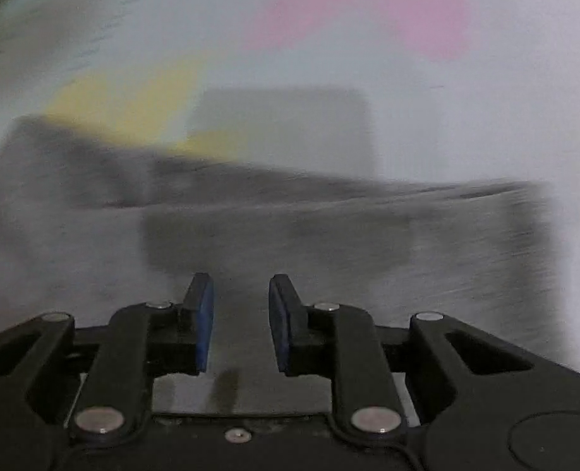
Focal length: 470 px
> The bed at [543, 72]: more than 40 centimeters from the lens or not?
No
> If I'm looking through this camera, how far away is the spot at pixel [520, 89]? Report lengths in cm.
Measured from the camera, the spot at pixel [520, 89] is 25.2 centimeters away.
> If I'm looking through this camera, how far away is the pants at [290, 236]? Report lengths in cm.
The depth of the pants at [290, 236] is 22.8 centimeters.
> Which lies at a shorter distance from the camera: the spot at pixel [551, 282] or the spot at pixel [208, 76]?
In the comparison between the spot at pixel [551, 282] and the spot at pixel [208, 76], the closer to the camera is the spot at pixel [551, 282].
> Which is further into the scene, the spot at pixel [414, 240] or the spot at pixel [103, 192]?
Comparing the spot at pixel [414, 240] with the spot at pixel [103, 192], the object at greater depth is the spot at pixel [103, 192].
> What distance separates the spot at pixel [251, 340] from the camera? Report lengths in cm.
The depth of the spot at pixel [251, 340] is 20.8 centimeters.
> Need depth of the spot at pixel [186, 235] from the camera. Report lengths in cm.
The spot at pixel [186, 235] appears at a camera distance of 24.1 centimeters.
